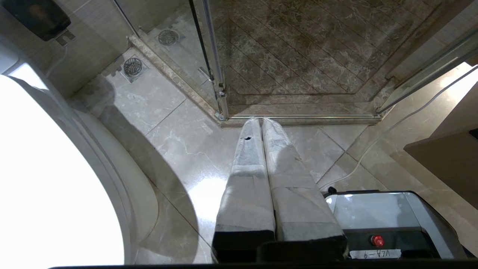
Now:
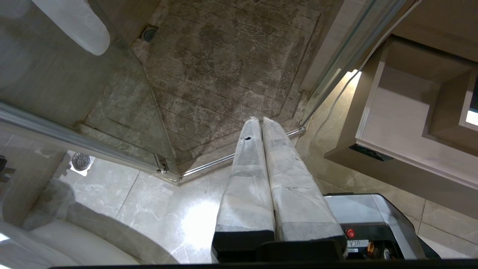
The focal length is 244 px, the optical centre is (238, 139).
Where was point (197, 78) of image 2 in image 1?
[279, 26]
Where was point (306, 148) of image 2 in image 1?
[373, 140]
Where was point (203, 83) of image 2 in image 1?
[284, 34]
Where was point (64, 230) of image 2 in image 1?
[94, 124]
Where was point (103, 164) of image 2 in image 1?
[153, 78]
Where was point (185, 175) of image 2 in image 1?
[233, 117]
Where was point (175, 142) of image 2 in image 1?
[233, 82]
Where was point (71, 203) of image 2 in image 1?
[109, 104]
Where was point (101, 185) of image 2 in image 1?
[143, 98]
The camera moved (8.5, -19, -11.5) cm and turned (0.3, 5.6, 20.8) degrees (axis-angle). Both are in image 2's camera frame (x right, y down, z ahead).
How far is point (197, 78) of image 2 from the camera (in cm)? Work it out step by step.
Same point in image 1: (279, 26)
Lens distortion: small
Without the rotation = (279, 26) rotated by (-0.3, -5.6, -20.8) degrees = (213, 25)
Disparity in y = 25 - 78 = -53 px
Pixels from centre = 25 - 139 = -114 px
Depth = (focal length · move down - pixels from centre · move ahead) / disparity = (244 · (-19) - (-114) · (-11.5)) / (-53) = (-4636 - 1311) / (-53) = -5947 / (-53) = 112.2 cm
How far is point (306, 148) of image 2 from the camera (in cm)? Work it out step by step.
Same point in image 1: (373, 140)
Lens distortion: small
Without the rotation = (373, 140) rotated by (-0.3, -5.6, -20.8) degrees = (336, 100)
Disparity in y = 100 - 148 = -48 px
Pixels from centre = 100 - 139 = -39 px
Depth = (focal length · move down - pixels from centre · move ahead) / disparity = (244 · (-19) - (-39) · (-11.5)) / (-48) = (-4636 - 448.5) / (-48) = -5084.5 / (-48) = 105.9 cm
